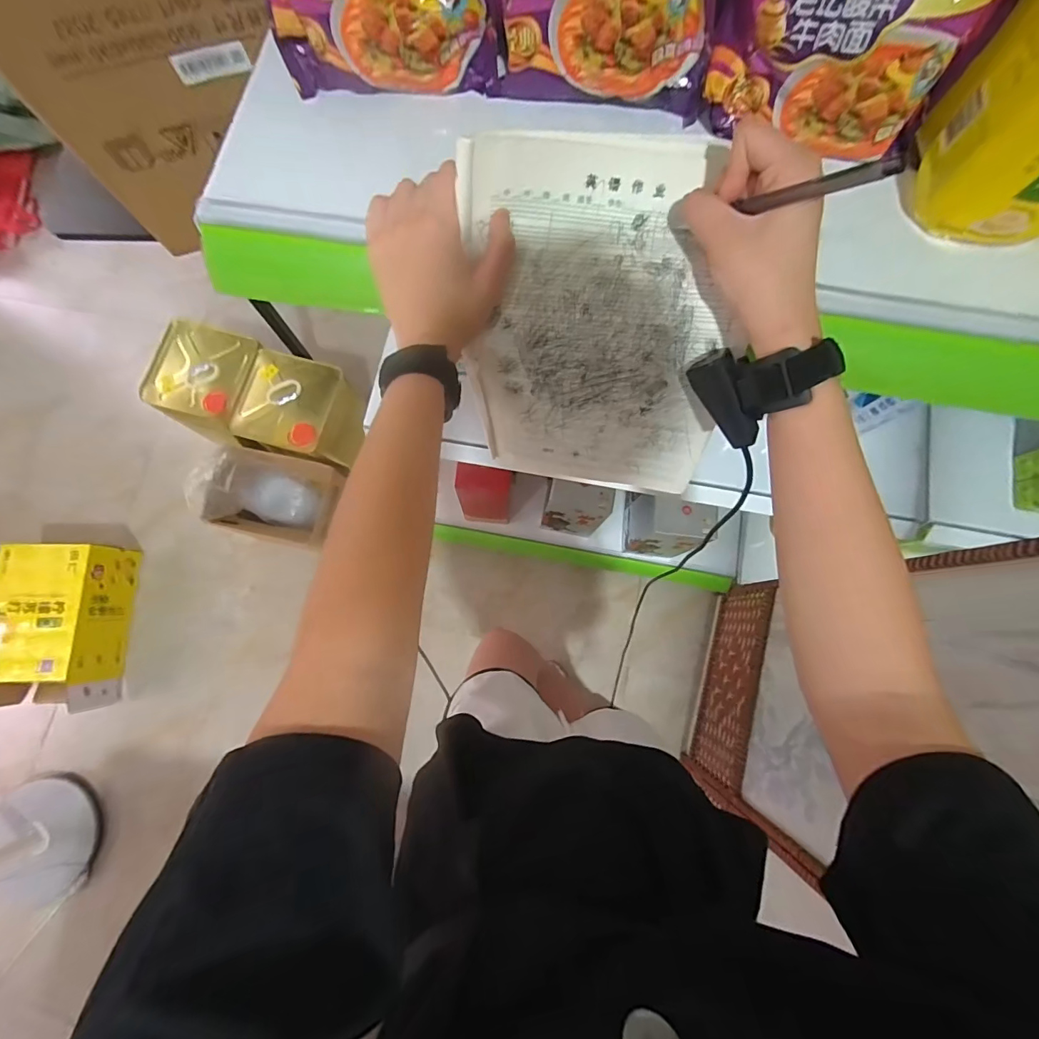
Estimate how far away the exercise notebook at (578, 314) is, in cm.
38.6
